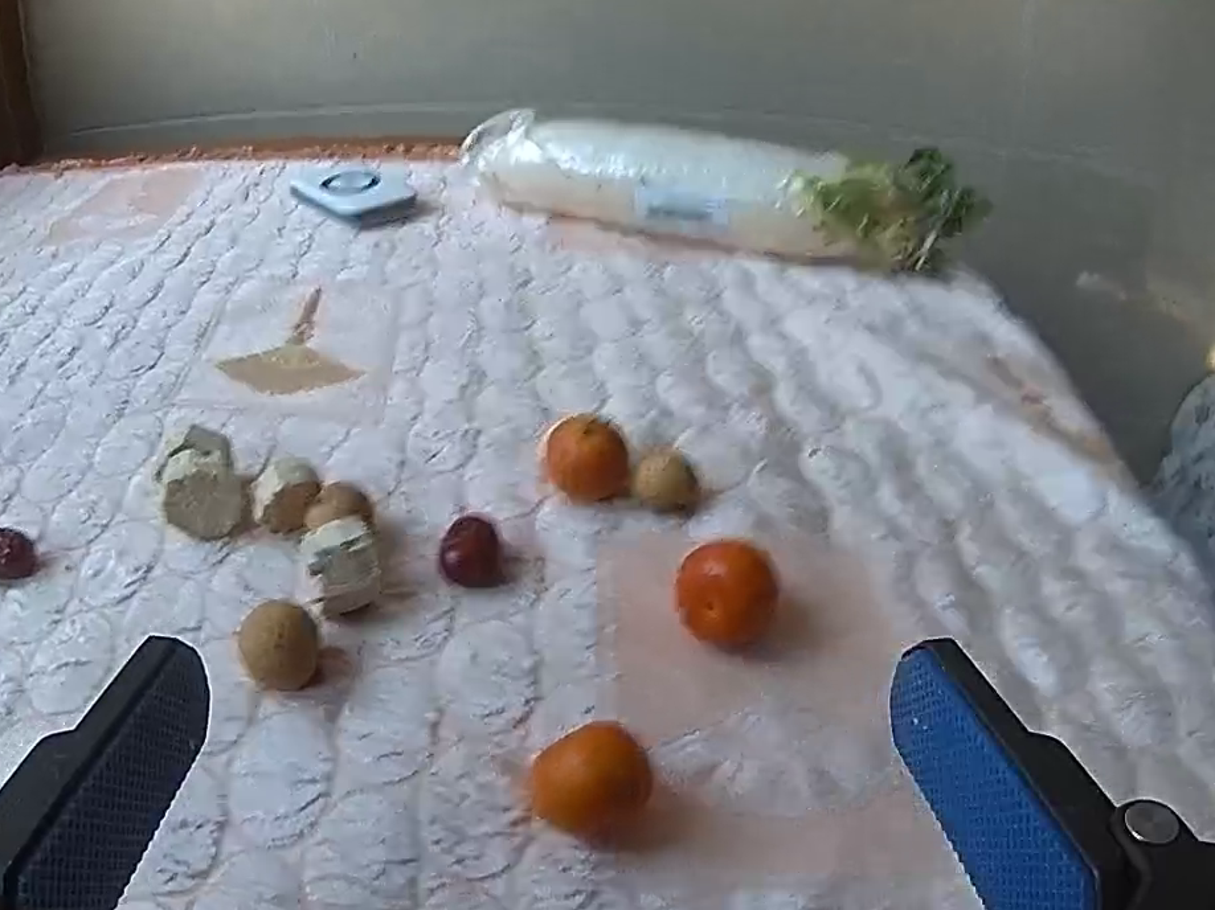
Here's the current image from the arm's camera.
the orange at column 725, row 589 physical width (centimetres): 3.3
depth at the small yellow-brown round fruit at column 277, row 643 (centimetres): 22.6
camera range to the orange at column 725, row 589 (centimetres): 24.1
